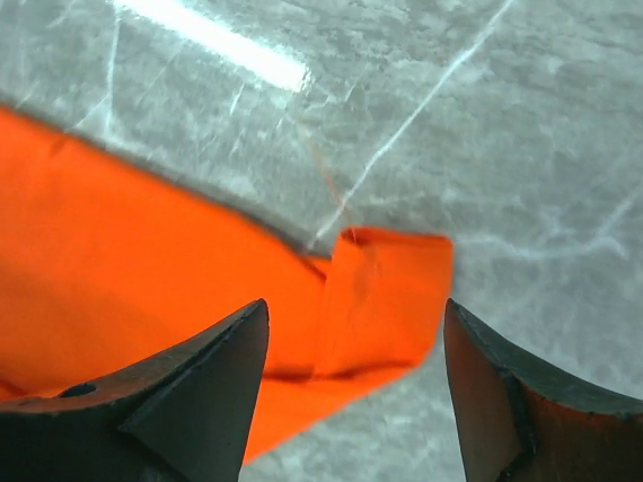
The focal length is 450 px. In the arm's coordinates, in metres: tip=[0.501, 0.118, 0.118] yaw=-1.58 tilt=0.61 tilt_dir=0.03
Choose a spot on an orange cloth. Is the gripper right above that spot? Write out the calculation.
Orange cloth: pixel (121, 264)
Spot straight below the gripper: (365, 253)
Offset right in the picture ≈ -0.136 m
Offset up in the picture ≈ -0.012 m
Picture right, in the arm's axes = (cos(yaw), sin(yaw)) = (cos(-1.58), sin(-1.58)) = (-0.009, -1.000)
Picture up, in the arm's axes = (-sin(yaw), cos(yaw)) = (1.000, -0.009)
Move = offset right * picture right + offset up * picture up = -0.136 * (-0.009, -1.000) + (-0.012) * (1.000, -0.009) = (-0.011, 0.136) m
Target = tip + move = (0.501, 0.118) + (-0.011, 0.136) = (0.490, 0.254) m
Length of the move = sqrt((-0.011)^2 + 0.136^2) = 0.136 m
Lined up (within 0.02 m)? 0.136 >= 0.02, so no
